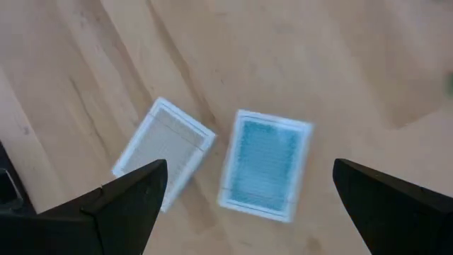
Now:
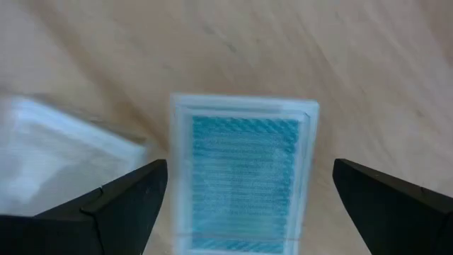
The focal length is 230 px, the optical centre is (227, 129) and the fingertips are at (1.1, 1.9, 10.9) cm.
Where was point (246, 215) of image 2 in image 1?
[264, 182]
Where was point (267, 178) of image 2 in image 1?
[279, 161]
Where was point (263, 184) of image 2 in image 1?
[276, 164]
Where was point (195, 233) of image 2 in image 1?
[232, 189]
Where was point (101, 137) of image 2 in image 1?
[195, 124]
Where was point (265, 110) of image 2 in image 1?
[284, 123]
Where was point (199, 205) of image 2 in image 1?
[239, 172]
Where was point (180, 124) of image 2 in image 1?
[238, 125]
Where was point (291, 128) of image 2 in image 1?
[297, 135]
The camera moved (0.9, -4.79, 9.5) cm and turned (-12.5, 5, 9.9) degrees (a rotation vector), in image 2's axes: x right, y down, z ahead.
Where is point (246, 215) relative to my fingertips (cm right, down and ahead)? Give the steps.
Same point in image 1: (264, 182)
Lens distortion: small
Without the rotation = (264, 182) rotated by (12.5, -5, -9.9) degrees = (247, 126)
Disparity in y = 126 - 215 = -89 px
Pixels from centre = 126 - 129 = -3 px
Depth = (focal length × move down - pixels from centre × move ahead) / disparity = (230 × (-4.79) - (-3) × 9.5) / (-89) = (-1101.7 - (-28.5)) / (-89) = -1073.2 / (-89) = 12.1 cm
Right of the camera = (x - centre x) × depth / focal length = (246 - 227) × 12.1 / 230 = 1.0 cm
Down from the camera = (y - centre y) × depth / focal length = (215 - 129) × 12.1 / 230 = 4.5 cm
Offset = (right, down, depth) - fingertips = (1.0, 4.5, 12.1) - (1.1, 1.9, 10.9) = (-0.1, 2.6, 1.2) cm
Would closing now pinch that exact spot? no
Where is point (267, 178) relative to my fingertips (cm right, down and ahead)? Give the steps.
Same point in image 1: (279, 161)
Lens distortion: small
Without the rotation = (279, 161) rotated by (12.5, -5, -9.9) degrees = (258, 103)
Disparity in y = 103 - 178 = -75 px
Pixels from centre = 103 - 129 = -26 px
Depth = (focal length × move down - pixels from centre × move ahead) / disparity = (230 × (-4.79) - (-26) × 9.5) / (-75) = (-1101.7 - (-247)) / (-75) = -854.7 / (-75) = 11.4 cm
Right of the camera = (x - centre x) × depth / focal length = (267 - 227) × 11.4 / 230 = 2.0 cm
Down from the camera = (y - centre y) × depth / focal length = (178 - 129) × 11.4 / 230 = 2.4 cm
Offset = (right, down, depth) - fingertips = (2.0, 2.4, 11.4) - (1.1, 1.9, 10.9) = (0.9, 0.5, 0.5) cm
Would closing now pinch that exact spot? yes
